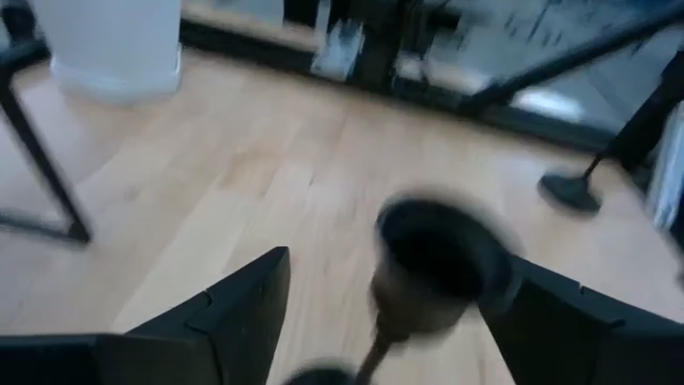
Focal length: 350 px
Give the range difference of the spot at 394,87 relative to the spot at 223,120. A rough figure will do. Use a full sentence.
The spot at 394,87 is farther from the camera than the spot at 223,120 by 96 mm.

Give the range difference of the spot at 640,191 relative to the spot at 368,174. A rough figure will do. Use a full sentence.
The spot at 640,191 is farther from the camera than the spot at 368,174 by 78 mm.

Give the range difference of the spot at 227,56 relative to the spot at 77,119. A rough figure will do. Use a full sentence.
The spot at 227,56 is farther from the camera than the spot at 77,119 by 149 mm.

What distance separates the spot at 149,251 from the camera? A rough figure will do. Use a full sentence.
In camera coordinates, the spot at 149,251 has a depth of 247 mm.

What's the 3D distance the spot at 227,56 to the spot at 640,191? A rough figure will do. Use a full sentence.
A string stretched from the spot at 227,56 to the spot at 640,191 would measure 575 mm.

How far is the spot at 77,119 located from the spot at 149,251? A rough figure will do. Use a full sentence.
The distance from the spot at 77,119 to the spot at 149,251 is 186 mm.

